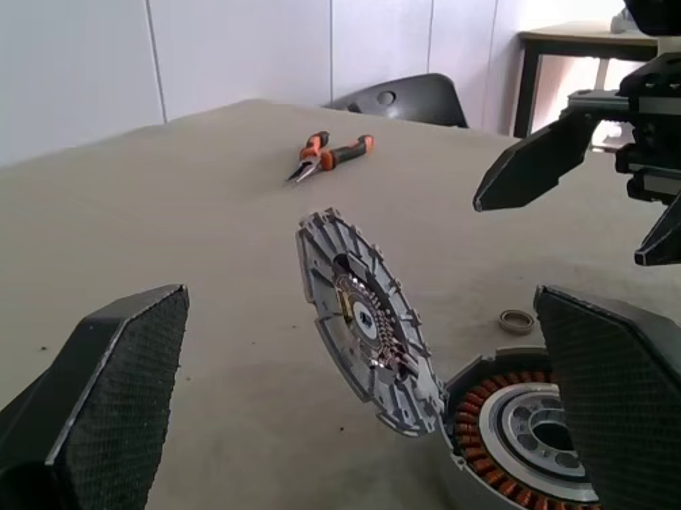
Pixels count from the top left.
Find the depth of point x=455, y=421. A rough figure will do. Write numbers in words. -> Twenty-two centimetres
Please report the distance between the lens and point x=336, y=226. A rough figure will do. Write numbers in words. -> Twenty-one centimetres
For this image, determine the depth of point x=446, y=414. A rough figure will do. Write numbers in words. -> Twenty-two centimetres
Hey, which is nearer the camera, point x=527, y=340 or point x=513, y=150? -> Point x=513, y=150
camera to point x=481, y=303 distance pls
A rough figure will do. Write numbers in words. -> Thirty-four centimetres
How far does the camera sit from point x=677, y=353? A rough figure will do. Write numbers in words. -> Seven centimetres
